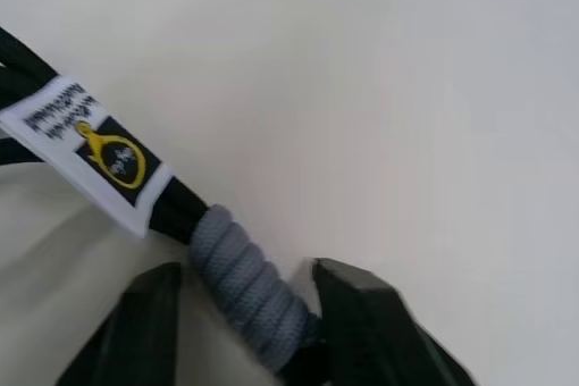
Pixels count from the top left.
Query: How long is the white label, measured along its longest visible side? Round it.
Result: 1 inch
